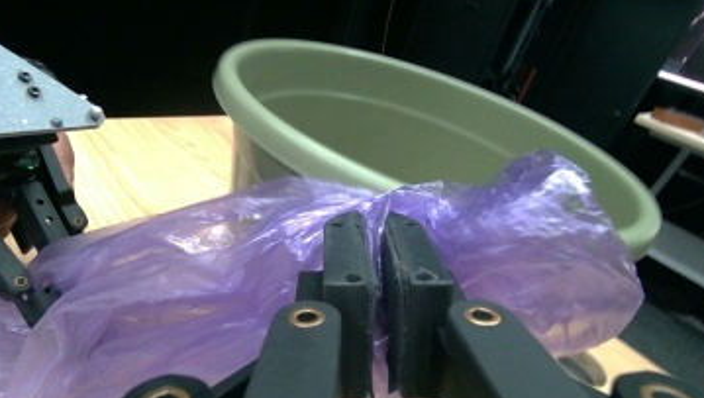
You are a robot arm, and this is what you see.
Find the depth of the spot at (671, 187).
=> approximately 166 cm
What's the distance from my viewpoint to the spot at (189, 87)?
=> approximately 138 cm
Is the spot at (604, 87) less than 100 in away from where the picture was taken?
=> yes
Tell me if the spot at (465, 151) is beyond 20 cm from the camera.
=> yes
